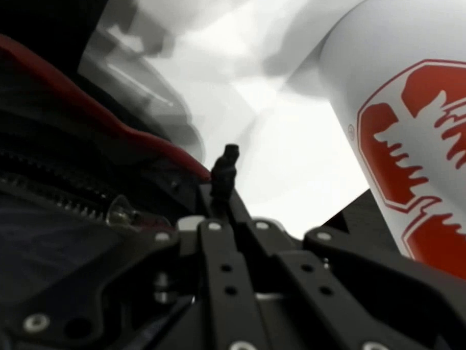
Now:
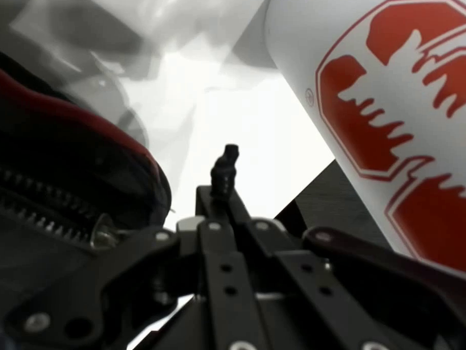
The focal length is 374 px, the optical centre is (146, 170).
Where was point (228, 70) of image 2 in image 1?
[282, 98]
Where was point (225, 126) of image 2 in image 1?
[276, 144]
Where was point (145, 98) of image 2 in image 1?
[206, 117]
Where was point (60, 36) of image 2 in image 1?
[141, 67]
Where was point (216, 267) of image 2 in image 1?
on the gripper
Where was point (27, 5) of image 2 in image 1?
[118, 46]
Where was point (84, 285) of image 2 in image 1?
on the gripper
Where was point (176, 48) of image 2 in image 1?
[237, 78]
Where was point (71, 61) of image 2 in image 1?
[147, 86]
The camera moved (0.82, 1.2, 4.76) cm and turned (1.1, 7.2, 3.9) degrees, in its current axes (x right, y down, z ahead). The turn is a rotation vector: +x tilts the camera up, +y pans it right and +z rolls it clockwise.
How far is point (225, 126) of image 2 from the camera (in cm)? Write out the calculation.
In image 1: (276, 144)
Lens distortion: small
Without the rotation = (276, 144) rotated by (-1.1, -7.2, -3.9) degrees = (223, 145)
Disparity in y = 145 − 126 = 19 px
Pixels from centre = 145 − 170 = -25 px
Depth = (focal length × move down − pixels from centre × move ahead) ÷ disparity = (374 × 1.2 − (-25) × 4.76) ÷ 19 = (448.8 − (-119)) ÷ 19 = 567.8 ÷ 19 = 29.9 cm
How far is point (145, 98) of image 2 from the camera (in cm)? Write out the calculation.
In image 1: (206, 117)
Lens distortion: small
Without the rotation = (206, 117) rotated by (-1.1, -7.2, -3.9) degrees = (155, 123)
Disparity in y = 123 − 98 = 25 px
Pixels from centre = 123 − 170 = -47 px
Depth = (focal length × move down − pixels from centre × move ahead) ÷ disparity = (374 × 1.2 − (-47) × 4.76) ÷ 25 = (448.8 − (-223.72)) ÷ 25 = 672.52 ÷ 25 = 26.9 cm
